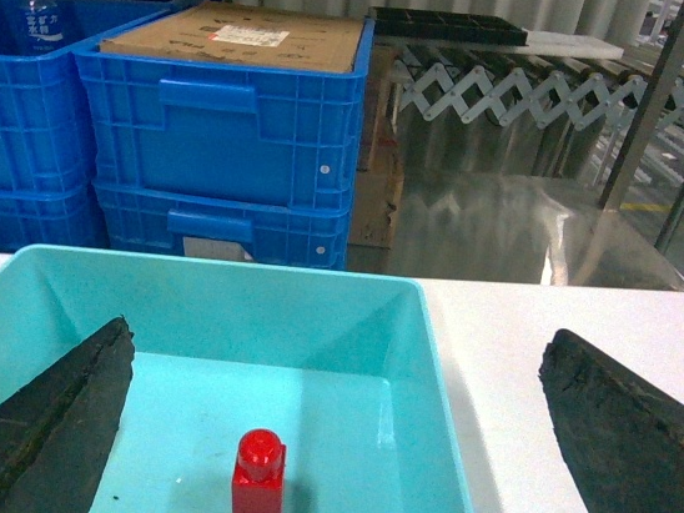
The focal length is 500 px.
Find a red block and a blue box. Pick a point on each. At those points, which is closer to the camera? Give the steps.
Red block: pixel (257, 473), depth ≈ 29.7 cm
Blue box: pixel (410, 327), depth ≈ 37.7 cm
Comparison: 29.7 < 37.7
Answer: red block
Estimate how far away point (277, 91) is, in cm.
52.2
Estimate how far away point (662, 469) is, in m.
0.072
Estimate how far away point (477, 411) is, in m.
0.403
